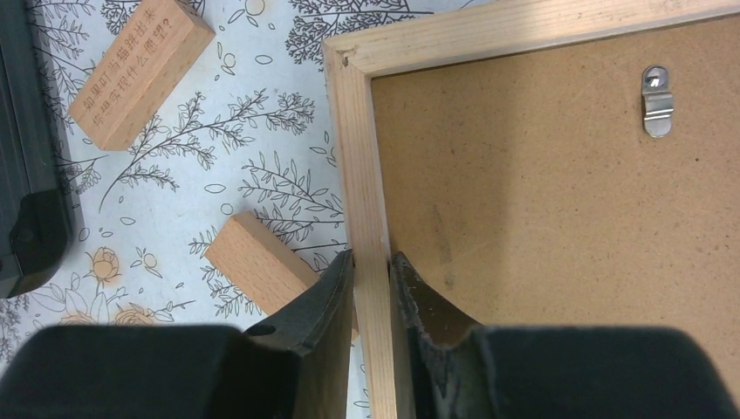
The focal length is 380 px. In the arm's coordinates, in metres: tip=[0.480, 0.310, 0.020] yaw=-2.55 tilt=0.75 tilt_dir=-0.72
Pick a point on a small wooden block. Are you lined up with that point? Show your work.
Small wooden block: at (161, 43)
Going straight down, the gripper lands at: (371, 260)
Error right in the picture ≈ -0.090 m
Error up in the picture ≈ 0.088 m
Picture right, in the arm's axes = (cos(yaw), sin(yaw)) = (cos(-2.55), sin(-2.55)) = (-0.830, -0.558)
Picture up, in the arm's axes = (-sin(yaw), cos(yaw)) = (0.558, -0.830)
Move = error right × picture right + error up × picture up = -0.090 × (-0.830, -0.558) + 0.088 × (0.558, -0.830) = (0.124, -0.023) m
Goal = tip + move = (0.480, 0.310) + (0.124, -0.023) = (0.604, 0.287) m
Distance to move = √(0.124² + (-0.023)²) = 0.126 m
Lined up (within 0.02 m)? 0.126 ≥ 0.02, so no
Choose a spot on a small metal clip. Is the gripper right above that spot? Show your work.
Small metal clip: at (656, 95)
Going straight down, the gripper lands at: (371, 260)
Error right in the picture ≈ 0.098 m
Error up in the picture ≈ 0.061 m
Picture right, in the arm's axes = (cos(yaw), sin(yaw)) = (cos(-2.55), sin(-2.55)) = (-0.830, -0.558)
Picture up, in the arm's axes = (-sin(yaw), cos(yaw)) = (0.558, -0.830)
Move = error right × picture right + error up × picture up = 0.098 × (-0.830, -0.558) + 0.061 × (0.558, -0.830) = (-0.047, -0.105) m
Goal = tip + move = (0.480, 0.310) + (-0.047, -0.105) = (0.433, 0.205) m
Distance to move = √((-0.047)² + (-0.105)²) = 0.115 m
Lined up (within 0.02 m)? 0.115 ≥ 0.02, so no
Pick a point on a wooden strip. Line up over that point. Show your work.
Wooden strip: at (507, 26)
Going straight down, the gripper lands at: (371, 260)
Error right in the picture ≈ 0.047 m
Error up in the picture ≈ 0.083 m
Picture right, in the arm's axes = (cos(yaw), sin(yaw)) = (cos(-2.55), sin(-2.55)) = (-0.830, -0.558)
Picture up, in the arm's axes = (-sin(yaw), cos(yaw)) = (0.558, -0.830)
Move = error right × picture right + error up × picture up = 0.047 × (-0.830, -0.558) + 0.083 × (0.558, -0.830) = (0.007, -0.095) m
Goal = tip + move = (0.480, 0.310) + (0.007, -0.095) = (0.487, 0.215) m
Distance to move = √(0.007² + (-0.095)²) = 0.095 m
Lined up before the move (within 0.02 m)? 0.095 ≥ 0.02, so no
